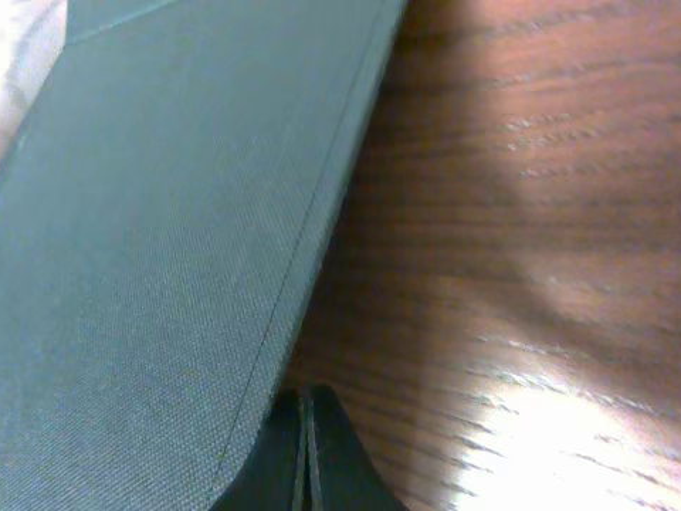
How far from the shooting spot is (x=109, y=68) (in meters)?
0.169

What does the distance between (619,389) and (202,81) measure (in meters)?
0.130

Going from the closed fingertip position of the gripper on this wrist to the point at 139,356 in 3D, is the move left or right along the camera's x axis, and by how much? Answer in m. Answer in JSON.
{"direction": "left", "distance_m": 0.037}

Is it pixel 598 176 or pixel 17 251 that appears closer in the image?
pixel 598 176

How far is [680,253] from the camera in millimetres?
94

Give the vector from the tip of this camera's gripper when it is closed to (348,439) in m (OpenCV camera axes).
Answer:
(0.010, -0.005, -0.021)

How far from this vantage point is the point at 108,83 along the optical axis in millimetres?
165

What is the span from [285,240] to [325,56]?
0.048m

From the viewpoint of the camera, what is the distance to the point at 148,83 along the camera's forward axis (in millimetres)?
148

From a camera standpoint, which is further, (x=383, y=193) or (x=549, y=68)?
(x=383, y=193)

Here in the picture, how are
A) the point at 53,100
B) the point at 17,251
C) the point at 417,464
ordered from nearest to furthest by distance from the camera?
the point at 417,464
the point at 17,251
the point at 53,100

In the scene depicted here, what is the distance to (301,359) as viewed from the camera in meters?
0.149

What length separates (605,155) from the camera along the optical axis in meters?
0.100

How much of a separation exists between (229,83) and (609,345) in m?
0.112

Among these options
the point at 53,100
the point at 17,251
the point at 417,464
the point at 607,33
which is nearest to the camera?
the point at 607,33

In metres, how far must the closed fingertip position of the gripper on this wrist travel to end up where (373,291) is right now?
0.049

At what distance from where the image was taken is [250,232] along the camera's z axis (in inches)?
3.91

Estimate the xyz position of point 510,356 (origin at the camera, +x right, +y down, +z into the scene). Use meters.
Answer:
(0.040, 0.024, 0.113)

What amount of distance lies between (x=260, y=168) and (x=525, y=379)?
0.259 feet

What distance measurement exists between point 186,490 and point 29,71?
0.285 meters

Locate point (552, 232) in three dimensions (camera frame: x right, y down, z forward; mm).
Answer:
(47, -5, 106)

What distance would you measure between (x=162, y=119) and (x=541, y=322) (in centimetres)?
11.7

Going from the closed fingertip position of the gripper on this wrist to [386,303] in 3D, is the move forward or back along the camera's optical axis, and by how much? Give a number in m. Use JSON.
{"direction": "forward", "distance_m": 0.036}

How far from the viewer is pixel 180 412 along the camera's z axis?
89 mm

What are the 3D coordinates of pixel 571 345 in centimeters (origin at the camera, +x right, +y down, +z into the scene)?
(5.0, 2.0, 10.5)

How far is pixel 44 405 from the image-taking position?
0.110m

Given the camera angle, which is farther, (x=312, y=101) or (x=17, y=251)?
(x=17, y=251)
